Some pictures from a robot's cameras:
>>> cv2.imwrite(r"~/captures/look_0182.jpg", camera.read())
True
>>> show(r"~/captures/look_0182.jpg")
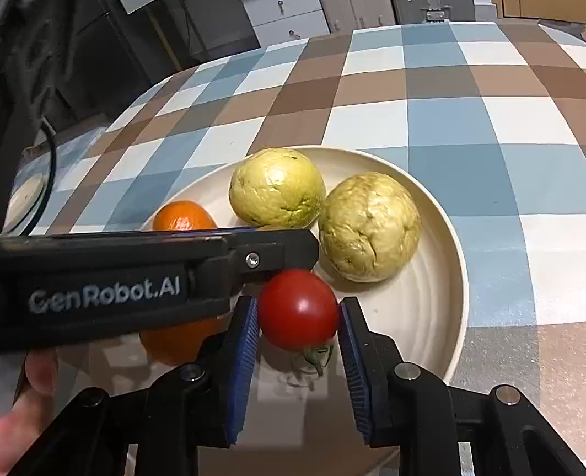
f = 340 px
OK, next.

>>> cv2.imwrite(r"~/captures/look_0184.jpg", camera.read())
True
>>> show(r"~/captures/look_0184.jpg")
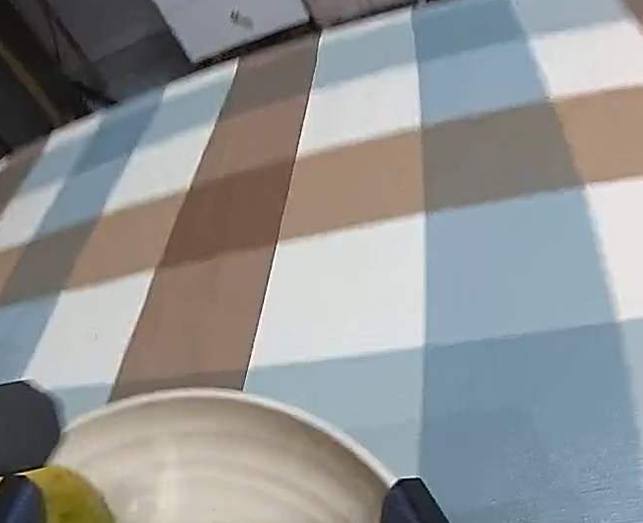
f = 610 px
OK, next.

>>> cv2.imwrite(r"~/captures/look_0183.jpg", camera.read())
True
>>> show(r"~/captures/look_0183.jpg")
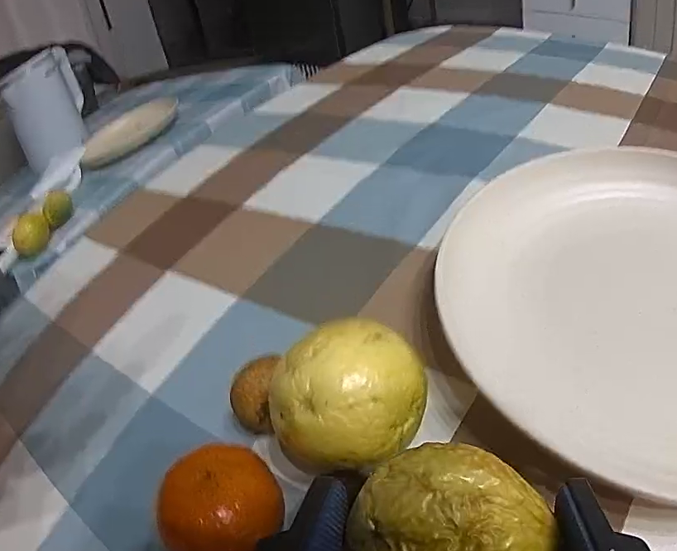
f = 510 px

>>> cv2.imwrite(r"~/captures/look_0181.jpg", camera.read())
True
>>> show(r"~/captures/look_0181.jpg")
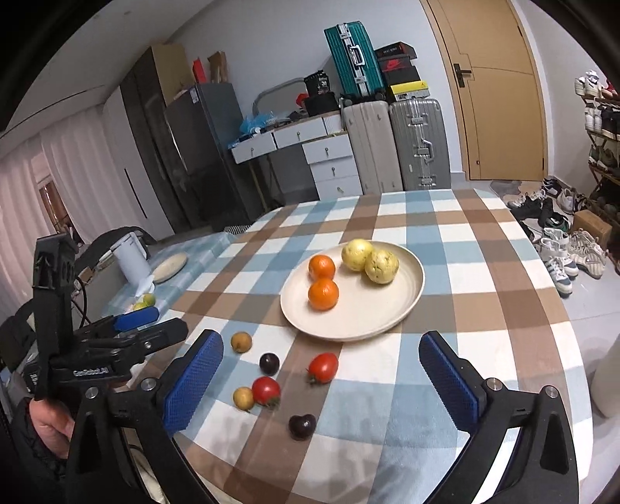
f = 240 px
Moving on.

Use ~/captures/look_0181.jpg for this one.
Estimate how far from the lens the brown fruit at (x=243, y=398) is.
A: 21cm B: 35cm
A

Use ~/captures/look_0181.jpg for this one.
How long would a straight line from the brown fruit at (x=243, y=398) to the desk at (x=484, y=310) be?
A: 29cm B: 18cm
A

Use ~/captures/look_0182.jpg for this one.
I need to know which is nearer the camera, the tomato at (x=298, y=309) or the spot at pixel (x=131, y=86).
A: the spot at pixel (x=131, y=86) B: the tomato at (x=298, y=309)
B

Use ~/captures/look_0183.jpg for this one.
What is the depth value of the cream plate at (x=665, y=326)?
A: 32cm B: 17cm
B

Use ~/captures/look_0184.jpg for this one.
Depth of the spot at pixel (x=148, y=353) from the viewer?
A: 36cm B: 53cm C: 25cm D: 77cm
C

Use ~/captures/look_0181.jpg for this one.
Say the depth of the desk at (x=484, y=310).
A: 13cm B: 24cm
B

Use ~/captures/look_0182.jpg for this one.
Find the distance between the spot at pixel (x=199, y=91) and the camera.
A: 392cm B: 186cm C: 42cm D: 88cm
C

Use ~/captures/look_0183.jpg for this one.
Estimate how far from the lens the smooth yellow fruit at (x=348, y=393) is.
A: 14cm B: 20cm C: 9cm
A

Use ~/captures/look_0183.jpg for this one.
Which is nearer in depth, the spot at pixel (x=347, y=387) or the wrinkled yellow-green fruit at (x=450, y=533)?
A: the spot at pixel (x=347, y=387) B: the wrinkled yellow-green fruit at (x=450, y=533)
B

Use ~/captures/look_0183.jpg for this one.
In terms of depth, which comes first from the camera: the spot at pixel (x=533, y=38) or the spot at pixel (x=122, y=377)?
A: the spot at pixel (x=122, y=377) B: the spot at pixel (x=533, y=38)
A

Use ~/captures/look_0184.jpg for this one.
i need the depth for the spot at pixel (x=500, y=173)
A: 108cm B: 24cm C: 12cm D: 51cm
B

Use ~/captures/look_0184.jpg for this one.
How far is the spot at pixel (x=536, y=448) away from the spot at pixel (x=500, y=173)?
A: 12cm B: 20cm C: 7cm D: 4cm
A

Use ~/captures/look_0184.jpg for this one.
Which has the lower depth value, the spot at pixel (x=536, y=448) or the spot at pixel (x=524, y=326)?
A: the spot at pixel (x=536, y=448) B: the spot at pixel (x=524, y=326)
A

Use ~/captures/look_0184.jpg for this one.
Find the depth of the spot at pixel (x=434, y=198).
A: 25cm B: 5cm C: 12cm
A

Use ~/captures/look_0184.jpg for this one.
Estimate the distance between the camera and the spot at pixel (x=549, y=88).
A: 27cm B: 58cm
A

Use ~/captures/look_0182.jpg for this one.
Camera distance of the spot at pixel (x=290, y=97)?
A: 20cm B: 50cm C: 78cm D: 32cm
D

